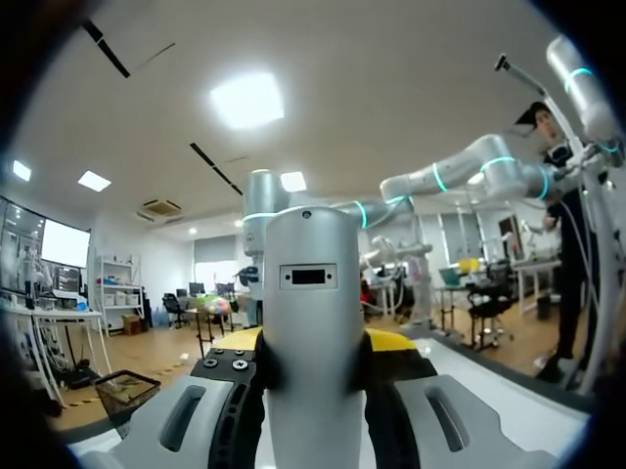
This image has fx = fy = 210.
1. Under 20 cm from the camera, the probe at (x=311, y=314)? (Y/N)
Y
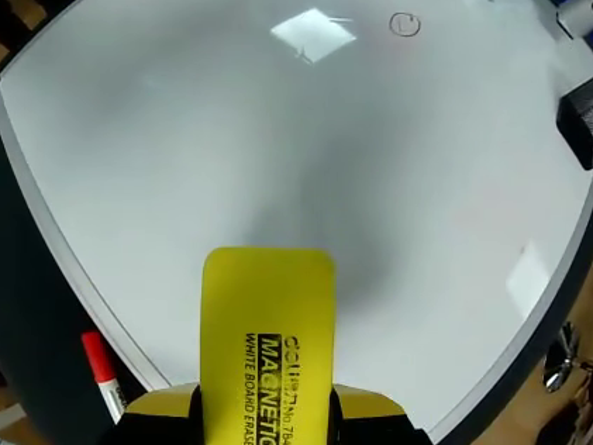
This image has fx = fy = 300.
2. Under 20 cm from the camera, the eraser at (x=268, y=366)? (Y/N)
Y
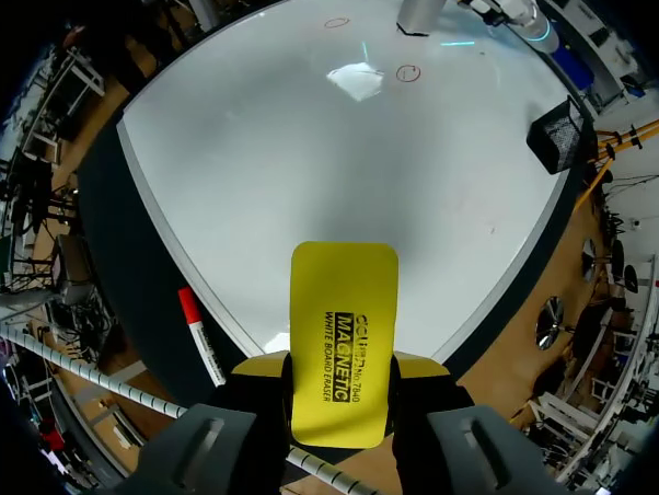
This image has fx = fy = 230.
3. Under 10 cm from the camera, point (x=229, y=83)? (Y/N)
N
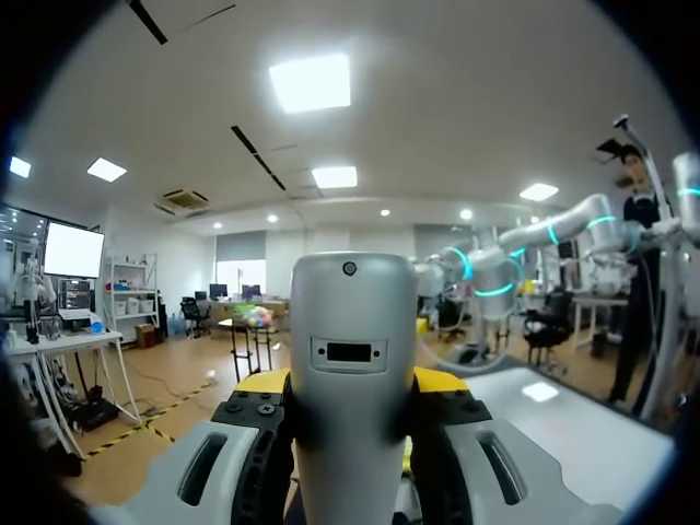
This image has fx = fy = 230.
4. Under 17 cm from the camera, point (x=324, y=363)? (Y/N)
Y
